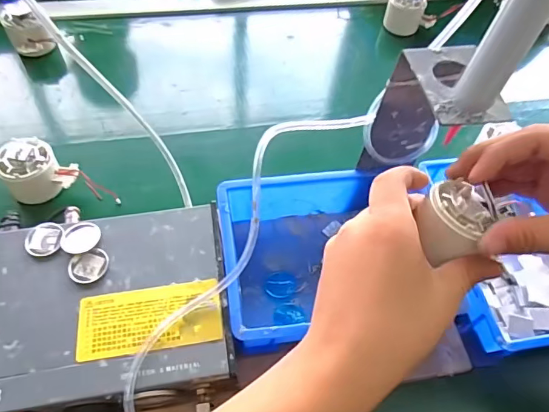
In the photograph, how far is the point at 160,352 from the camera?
327 millimetres

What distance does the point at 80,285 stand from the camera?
0.354 metres

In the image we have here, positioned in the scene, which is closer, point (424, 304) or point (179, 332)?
point (424, 304)

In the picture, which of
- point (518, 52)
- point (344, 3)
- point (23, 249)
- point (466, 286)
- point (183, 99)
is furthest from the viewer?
point (344, 3)

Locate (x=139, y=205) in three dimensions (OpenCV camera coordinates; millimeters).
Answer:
(-154, -1, 499)

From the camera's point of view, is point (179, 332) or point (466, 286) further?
point (179, 332)

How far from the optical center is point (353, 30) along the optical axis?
0.705m

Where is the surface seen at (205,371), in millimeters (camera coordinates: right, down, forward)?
(-50, 120, 319)

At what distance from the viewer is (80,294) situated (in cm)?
35.1

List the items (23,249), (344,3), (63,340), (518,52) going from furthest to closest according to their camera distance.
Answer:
(344,3) → (23,249) → (63,340) → (518,52)

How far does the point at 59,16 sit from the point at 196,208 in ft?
1.348

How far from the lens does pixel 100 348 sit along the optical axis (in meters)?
0.327

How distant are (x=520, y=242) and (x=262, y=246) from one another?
0.786ft

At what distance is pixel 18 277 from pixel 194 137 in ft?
0.855

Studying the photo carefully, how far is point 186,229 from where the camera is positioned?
0.386 metres

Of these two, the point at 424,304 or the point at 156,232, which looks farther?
the point at 156,232

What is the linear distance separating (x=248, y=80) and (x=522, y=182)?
0.397 m

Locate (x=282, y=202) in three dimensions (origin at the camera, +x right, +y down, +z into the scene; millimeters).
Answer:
(8, -3, 437)

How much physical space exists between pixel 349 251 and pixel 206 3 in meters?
0.581

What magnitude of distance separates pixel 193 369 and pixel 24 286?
156 millimetres

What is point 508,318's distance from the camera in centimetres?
40.0

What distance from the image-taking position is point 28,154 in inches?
17.46

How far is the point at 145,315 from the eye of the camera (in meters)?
0.342
